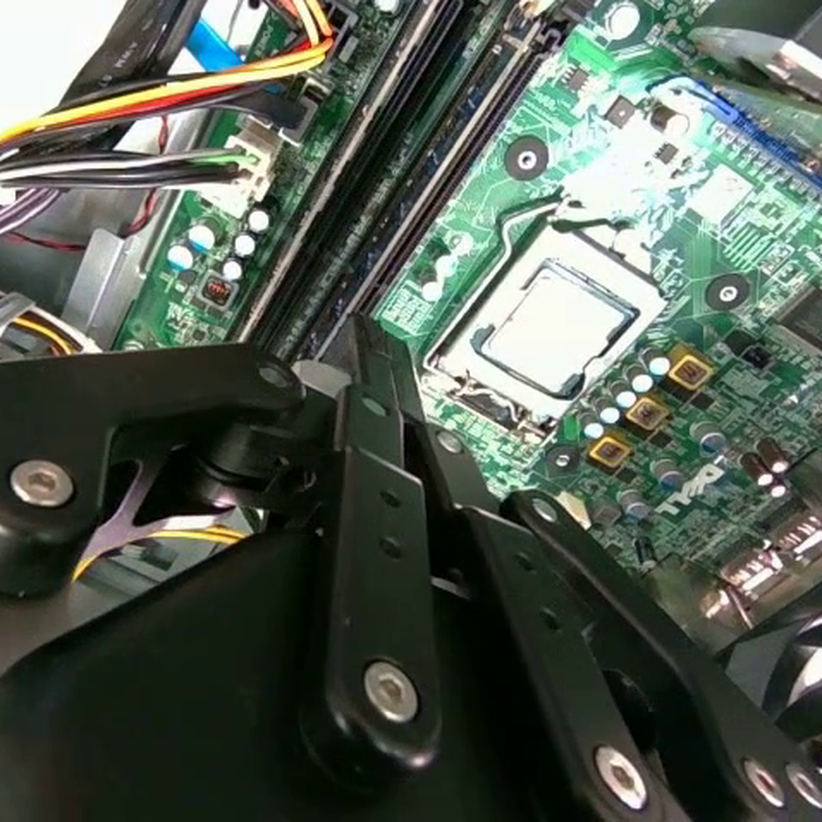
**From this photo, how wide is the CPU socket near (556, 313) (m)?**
about 0.066 m

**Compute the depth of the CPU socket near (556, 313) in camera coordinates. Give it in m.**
about 0.208 m

